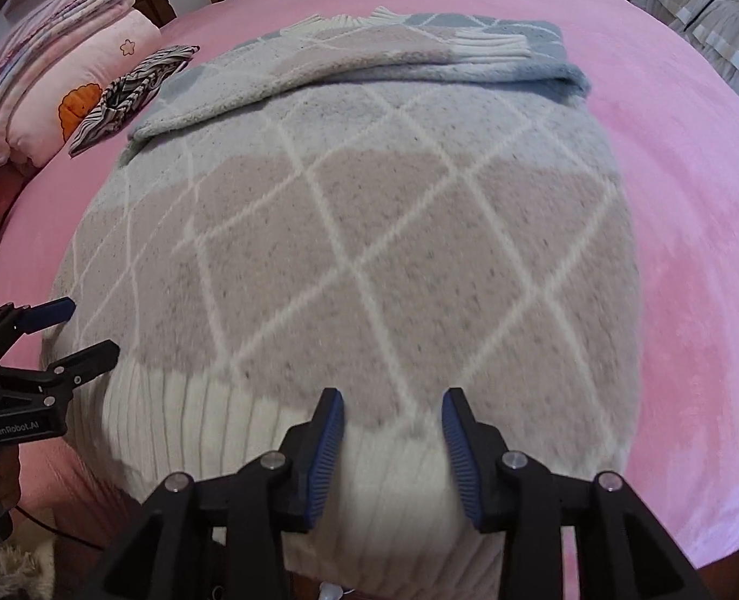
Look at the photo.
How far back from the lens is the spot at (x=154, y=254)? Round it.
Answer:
About 0.18 metres.
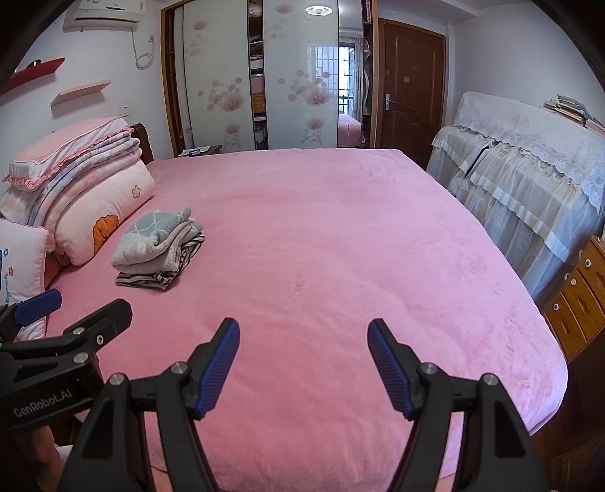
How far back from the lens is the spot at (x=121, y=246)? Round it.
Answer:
About 0.46 metres.
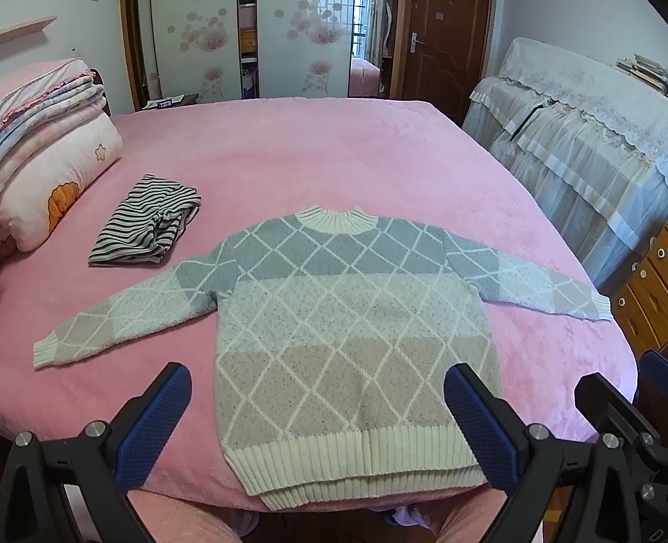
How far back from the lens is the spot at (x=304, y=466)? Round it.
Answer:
About 0.30 metres.
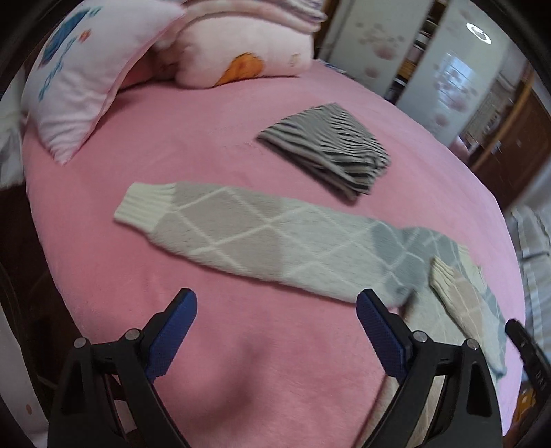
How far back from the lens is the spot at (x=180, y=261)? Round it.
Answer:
About 0.19 metres.
